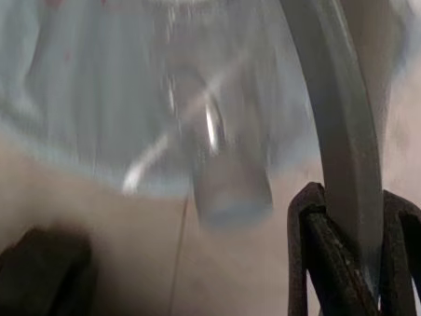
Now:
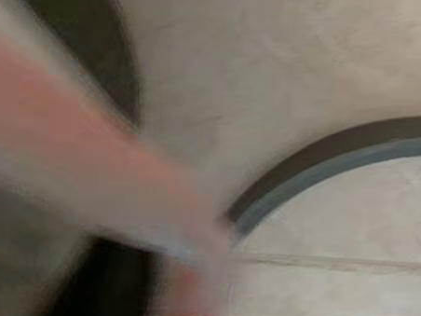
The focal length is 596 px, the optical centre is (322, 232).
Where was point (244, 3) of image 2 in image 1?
out of view
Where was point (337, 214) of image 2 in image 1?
out of view
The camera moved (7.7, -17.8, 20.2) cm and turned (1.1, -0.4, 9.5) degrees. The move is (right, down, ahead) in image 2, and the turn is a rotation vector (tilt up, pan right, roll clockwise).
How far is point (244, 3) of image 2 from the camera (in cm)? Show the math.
In image 1: out of view, so can't triangulate
Estimated depth ≈ 24.8 cm
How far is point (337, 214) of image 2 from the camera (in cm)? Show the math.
In image 1: out of view, so can't triangulate
Estimated depth ≈ 30.2 cm
